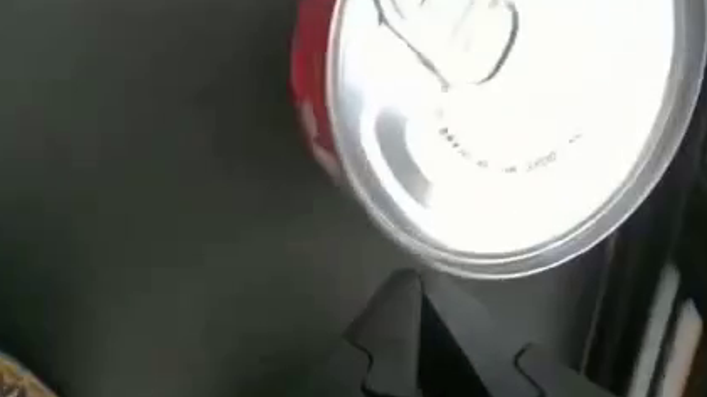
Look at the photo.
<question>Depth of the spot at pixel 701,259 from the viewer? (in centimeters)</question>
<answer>14.1 cm.</answer>
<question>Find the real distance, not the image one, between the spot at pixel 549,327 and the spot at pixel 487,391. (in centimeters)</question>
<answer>11.7 cm.</answer>
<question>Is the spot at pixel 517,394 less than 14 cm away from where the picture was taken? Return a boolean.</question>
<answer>True</answer>
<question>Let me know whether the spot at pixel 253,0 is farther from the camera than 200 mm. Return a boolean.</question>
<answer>False</answer>
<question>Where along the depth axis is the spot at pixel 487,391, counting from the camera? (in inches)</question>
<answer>2.4 in.</answer>
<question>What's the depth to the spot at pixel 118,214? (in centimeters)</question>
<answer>11.9 cm.</answer>
